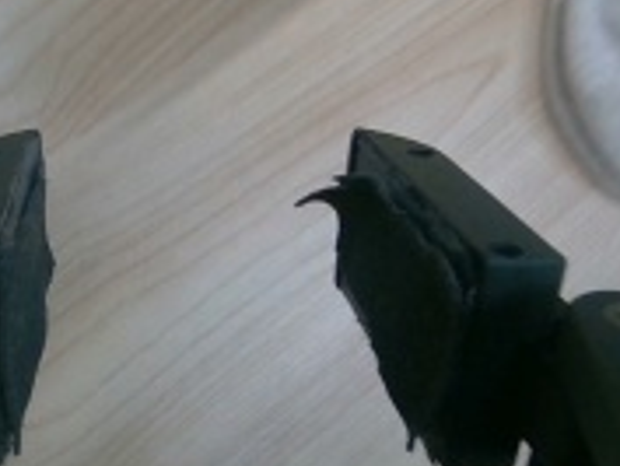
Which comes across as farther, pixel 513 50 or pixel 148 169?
pixel 513 50

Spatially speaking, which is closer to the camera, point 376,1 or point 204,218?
point 204,218

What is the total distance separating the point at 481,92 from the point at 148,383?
116 millimetres

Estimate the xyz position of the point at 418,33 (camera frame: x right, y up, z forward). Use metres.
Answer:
(0.027, 0.053, 0.209)

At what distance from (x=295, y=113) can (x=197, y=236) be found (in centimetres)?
4.0

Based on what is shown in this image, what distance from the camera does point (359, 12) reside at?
204 mm

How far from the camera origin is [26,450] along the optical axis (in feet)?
0.528

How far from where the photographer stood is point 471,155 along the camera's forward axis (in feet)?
0.690

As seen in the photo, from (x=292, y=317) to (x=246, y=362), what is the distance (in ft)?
0.052

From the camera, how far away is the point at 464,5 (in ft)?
0.706

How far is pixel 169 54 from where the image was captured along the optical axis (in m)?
0.184

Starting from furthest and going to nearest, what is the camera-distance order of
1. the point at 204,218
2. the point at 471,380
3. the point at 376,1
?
1. the point at 376,1
2. the point at 204,218
3. the point at 471,380

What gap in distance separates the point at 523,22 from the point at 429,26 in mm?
28

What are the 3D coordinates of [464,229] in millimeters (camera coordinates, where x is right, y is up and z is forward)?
(16, 0, 85)

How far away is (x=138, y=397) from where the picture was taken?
6.74 inches

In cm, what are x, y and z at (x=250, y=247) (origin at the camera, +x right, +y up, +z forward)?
(-1.5, -0.3, 18.5)

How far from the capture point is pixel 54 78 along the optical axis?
17.2 cm

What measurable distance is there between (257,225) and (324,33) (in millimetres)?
54

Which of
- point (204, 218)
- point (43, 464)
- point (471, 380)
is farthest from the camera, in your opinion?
point (204, 218)

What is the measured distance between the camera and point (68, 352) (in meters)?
0.167

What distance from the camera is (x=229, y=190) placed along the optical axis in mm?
185

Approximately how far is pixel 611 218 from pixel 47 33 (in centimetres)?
15.5

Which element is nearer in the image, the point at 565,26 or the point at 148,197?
the point at 148,197
